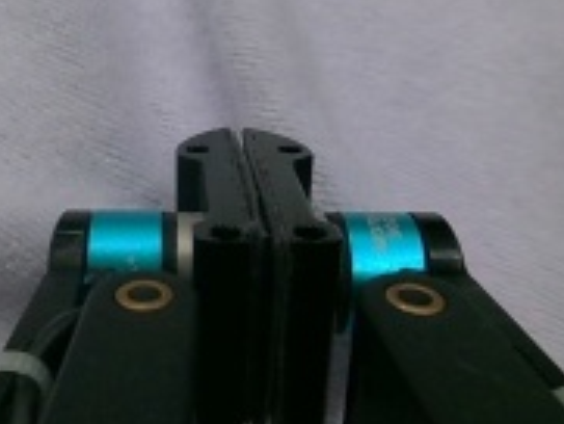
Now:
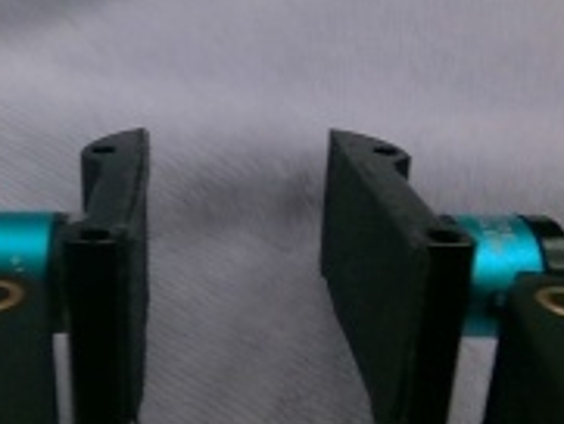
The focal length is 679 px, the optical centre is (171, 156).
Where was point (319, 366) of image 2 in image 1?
out of view
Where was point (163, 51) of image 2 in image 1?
[12, 119]
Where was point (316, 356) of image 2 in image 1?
out of view
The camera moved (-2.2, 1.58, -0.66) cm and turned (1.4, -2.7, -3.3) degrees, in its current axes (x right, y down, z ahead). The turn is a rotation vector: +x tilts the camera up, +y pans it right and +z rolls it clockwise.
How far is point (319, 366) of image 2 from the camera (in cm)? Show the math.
Same point in image 1: out of view, so can't triangulate
Estimated depth ≈ 10.8 cm
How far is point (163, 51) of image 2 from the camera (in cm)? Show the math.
Same point in image 1: (12, 119)
Lens distortion: small
Corrected for the turn = (12, 119) rotated by (-1.4, 2.7, 3.3) degrees = (47, 128)
Parallax in x = 47 - 163 = -116 px
Pixels from centre = 47 - 171 = -124 px
Depth = (focal length * move right - pixels from centre * move ahead) / parallax = (679 * (-2.2) - (-124) * (-0.66)) / (-116) = (-1493.8 - 81.84) / (-116) = -1575.64 / (-116) = 13.6 cm
